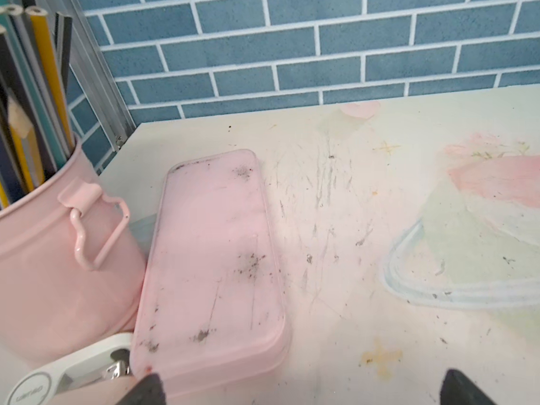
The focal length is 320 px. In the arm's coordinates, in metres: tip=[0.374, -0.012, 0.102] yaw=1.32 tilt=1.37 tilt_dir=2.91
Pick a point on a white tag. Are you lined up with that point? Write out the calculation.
White tag: pixel (52, 385)
Going straight down, the gripper lands: below the picture
Gap right in the picture ≈ -0.141 m
Gap up in the picture ≈ 0.039 m
Picture right, in the arm's axes = (cos(yaw), sin(yaw)) = (cos(1.32), sin(1.32)) = (0.248, 0.969)
Picture up, in the arm's axes = (-sin(yaw), cos(yaw)) = (-0.969, 0.248)
Move = gap right × picture right + gap up × picture up = -0.141 × (0.248, 0.969) + 0.039 × (-0.969, 0.248) = (-0.073, -0.127) m
New position = tip + move = (0.374, -0.012) + (-0.073, -0.127) = (0.301, -0.139) m
Length of the move = √((-0.073)² + (-0.127)²) = 0.146 m
Lined up (within 0.02 m)? 0.146 ≥ 0.02, so no
